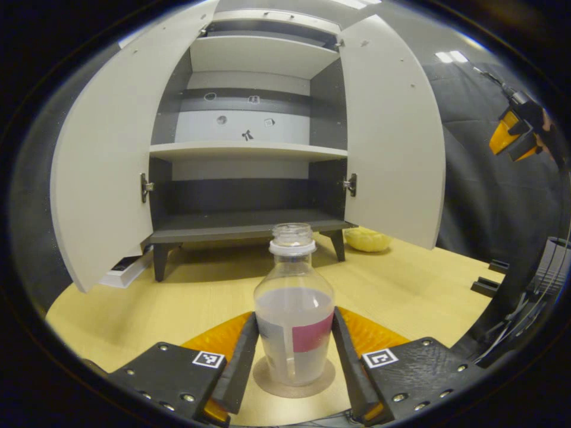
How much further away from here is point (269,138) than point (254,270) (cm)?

~19.3 cm.

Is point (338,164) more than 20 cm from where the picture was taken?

Yes.

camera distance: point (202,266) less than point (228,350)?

No.

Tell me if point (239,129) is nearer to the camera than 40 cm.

No.

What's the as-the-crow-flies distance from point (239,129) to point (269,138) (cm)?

~11.9 cm.

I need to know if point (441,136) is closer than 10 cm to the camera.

No.

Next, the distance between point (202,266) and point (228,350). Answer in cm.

~41.7 cm.

